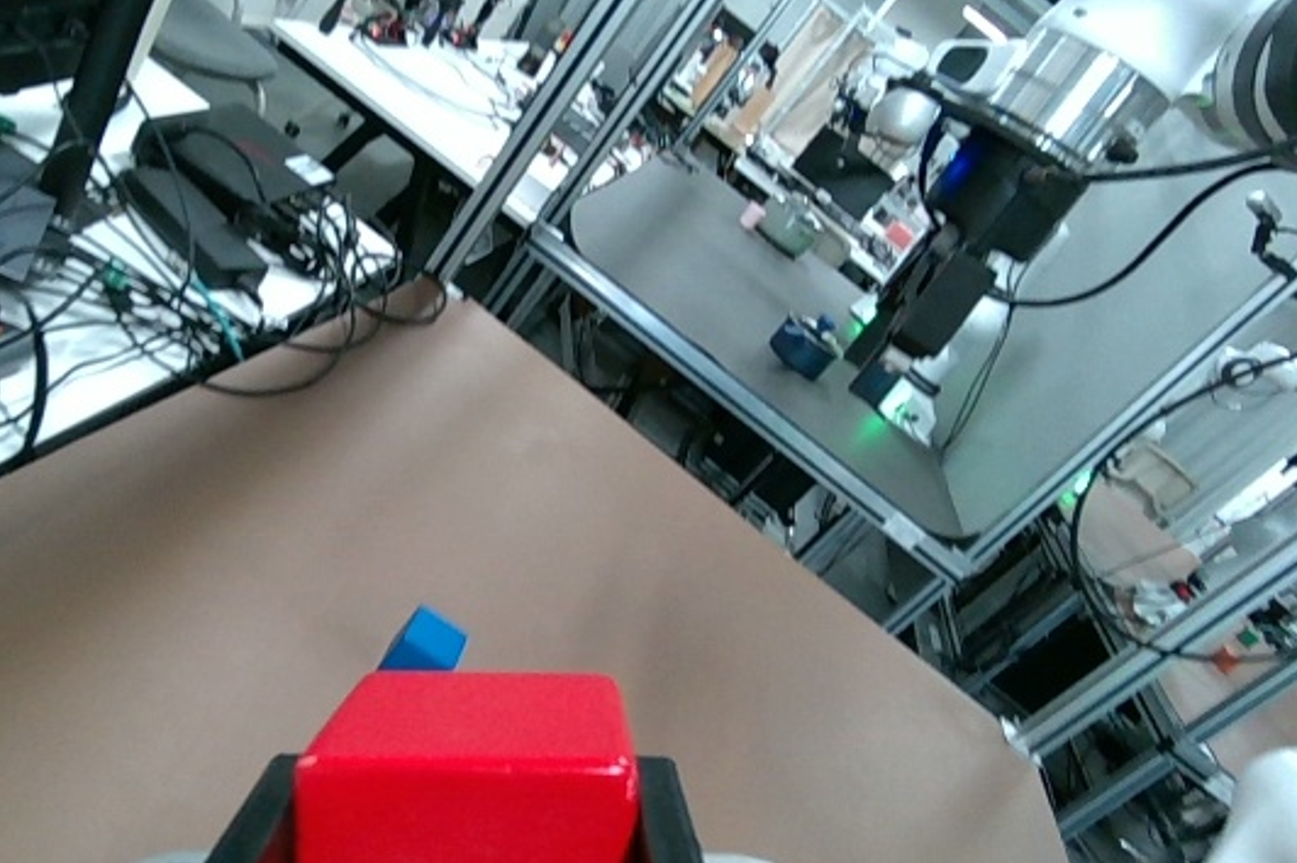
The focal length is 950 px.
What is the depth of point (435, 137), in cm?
216.6
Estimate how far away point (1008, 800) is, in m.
1.327
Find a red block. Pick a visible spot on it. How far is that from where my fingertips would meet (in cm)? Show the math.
Where the fingertips would meet: pixel (470, 806), depth ≈ 16.4 cm
Red block: pixel (464, 803), depth ≈ 13.4 cm
Forward = object depth - fingertip depth = 13.4 - 16.4 = -3.0 cm
Right of the fingertips ≈ 0.1 cm
Down from the fingertips ≈ -1.2 cm
Distance = sqrt(forward^2 + right^2 + down^2) = sqrt((-3.0)^2 + 0.1^2 + (-1.2)^2) = 3.2 cm
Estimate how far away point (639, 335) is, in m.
2.180
